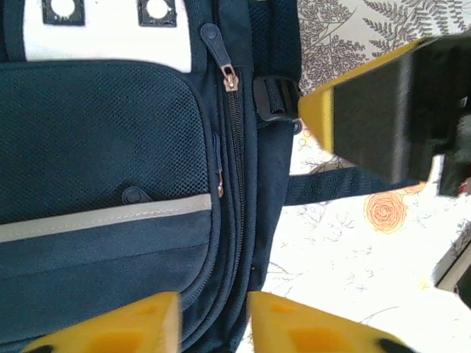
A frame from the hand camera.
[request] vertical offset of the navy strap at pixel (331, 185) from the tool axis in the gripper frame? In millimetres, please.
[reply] 46 mm down
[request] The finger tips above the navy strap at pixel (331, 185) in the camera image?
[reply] no
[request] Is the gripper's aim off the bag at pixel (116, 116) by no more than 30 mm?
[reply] no
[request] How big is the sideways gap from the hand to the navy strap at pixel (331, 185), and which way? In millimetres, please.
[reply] 97 mm to the right
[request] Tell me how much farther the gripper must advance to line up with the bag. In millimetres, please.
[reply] approx. 126 mm
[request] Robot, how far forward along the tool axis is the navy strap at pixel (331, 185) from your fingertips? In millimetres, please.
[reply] approx. 174 mm
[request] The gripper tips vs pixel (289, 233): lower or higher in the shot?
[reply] lower
